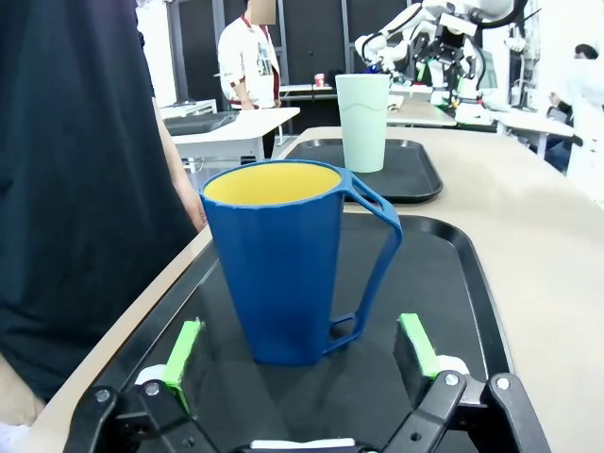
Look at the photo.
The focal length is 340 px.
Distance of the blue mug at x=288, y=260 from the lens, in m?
The depth is 0.163 metres.
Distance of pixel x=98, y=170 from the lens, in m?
The depth is 0.316 metres.
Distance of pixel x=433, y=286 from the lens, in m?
The depth is 0.269 metres.
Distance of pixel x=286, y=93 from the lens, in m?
The depth is 4.260 metres.
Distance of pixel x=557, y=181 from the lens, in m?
The depth is 0.502 metres.
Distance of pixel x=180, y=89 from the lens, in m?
The depth is 4.939 metres.
